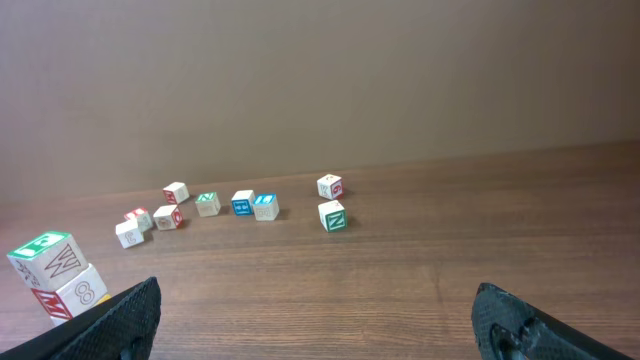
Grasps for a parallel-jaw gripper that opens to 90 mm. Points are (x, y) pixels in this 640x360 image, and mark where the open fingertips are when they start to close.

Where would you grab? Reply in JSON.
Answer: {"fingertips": [[315, 225], [351, 216]]}

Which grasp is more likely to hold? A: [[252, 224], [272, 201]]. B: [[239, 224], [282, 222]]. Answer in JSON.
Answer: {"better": "A", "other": "misses"}

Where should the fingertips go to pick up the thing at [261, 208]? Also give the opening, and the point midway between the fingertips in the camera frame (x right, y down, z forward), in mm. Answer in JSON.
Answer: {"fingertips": [[255, 221], [280, 204]], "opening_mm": 56, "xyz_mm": [-76, 53, 514]}

